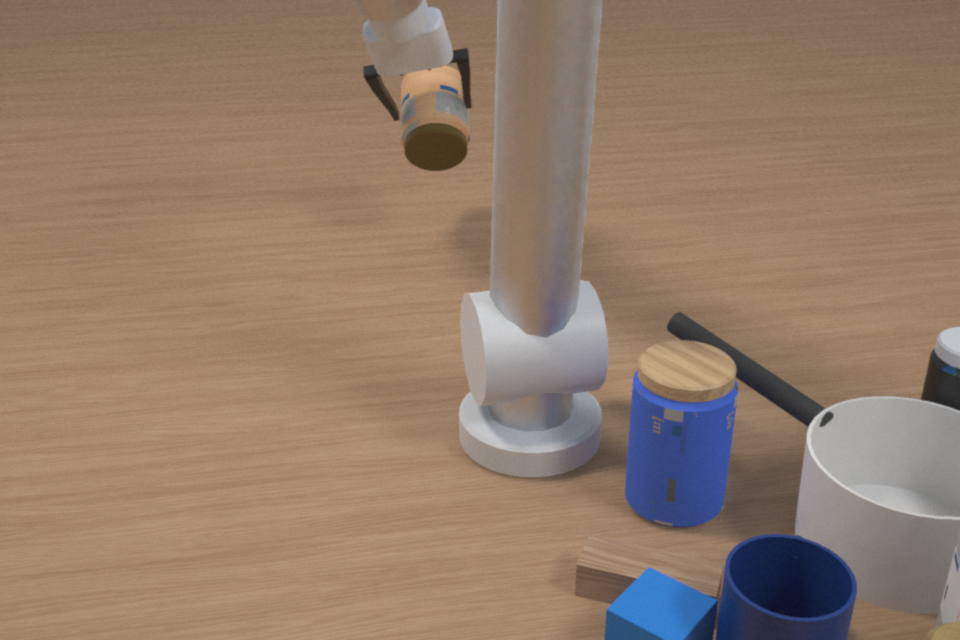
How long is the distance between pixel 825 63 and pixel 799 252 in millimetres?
967

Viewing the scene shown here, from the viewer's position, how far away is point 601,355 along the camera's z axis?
38.83 inches

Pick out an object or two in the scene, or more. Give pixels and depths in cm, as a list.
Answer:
- pot [877,466]: 99.1 cm

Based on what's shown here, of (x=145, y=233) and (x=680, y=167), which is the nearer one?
(x=145, y=233)

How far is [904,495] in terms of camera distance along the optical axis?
3.234ft

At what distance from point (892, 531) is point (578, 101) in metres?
0.406

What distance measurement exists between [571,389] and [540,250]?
152mm

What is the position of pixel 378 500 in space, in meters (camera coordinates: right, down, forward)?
(-0.091, 0.162, 0.989)

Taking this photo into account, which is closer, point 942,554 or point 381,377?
point 942,554

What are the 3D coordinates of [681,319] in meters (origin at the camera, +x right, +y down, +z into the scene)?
(0.188, 0.000, 1.029)

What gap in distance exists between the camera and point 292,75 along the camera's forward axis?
2.199 m

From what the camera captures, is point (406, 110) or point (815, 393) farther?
point (406, 110)

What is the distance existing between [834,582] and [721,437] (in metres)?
0.173

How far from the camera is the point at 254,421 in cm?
110.2

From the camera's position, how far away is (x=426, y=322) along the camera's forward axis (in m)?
1.284

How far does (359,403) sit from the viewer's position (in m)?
1.131

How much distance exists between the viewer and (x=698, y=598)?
0.793 m

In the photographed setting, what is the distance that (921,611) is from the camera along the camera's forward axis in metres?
0.859
